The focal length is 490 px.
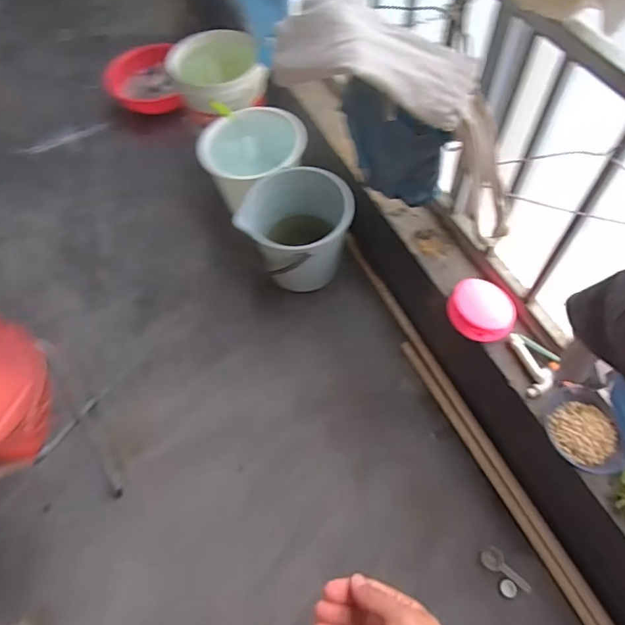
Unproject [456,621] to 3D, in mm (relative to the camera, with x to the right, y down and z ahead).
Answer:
(304, 647, 1096)

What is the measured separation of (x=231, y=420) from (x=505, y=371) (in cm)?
67.2

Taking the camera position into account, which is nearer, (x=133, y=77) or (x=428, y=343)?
(x=428, y=343)

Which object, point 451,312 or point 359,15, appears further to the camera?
point 451,312

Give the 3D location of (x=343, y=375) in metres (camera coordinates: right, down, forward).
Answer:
(0.082, 0.165, 1.335)

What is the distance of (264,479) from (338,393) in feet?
0.918

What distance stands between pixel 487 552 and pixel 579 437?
0.348m

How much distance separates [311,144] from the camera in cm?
152.1

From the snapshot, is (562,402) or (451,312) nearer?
(562,402)

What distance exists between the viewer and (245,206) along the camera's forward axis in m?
1.329

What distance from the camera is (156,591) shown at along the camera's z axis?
1.134 m

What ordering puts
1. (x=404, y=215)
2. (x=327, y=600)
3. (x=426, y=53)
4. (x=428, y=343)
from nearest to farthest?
(x=327, y=600) → (x=426, y=53) → (x=404, y=215) → (x=428, y=343)

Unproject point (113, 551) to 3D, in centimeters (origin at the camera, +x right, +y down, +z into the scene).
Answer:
(-45.5, 54.2, 117.6)

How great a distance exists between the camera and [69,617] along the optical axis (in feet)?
3.685

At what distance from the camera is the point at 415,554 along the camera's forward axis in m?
1.164

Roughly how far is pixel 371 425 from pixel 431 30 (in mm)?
907

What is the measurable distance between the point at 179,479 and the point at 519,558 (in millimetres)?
798

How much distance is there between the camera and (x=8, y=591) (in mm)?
1141

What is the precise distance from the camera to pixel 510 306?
3.651 feet

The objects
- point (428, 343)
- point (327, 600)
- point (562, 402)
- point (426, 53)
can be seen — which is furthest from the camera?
point (428, 343)

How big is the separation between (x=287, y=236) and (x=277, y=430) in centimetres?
51.5

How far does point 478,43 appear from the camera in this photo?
2.621ft

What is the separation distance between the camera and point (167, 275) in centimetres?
155.1
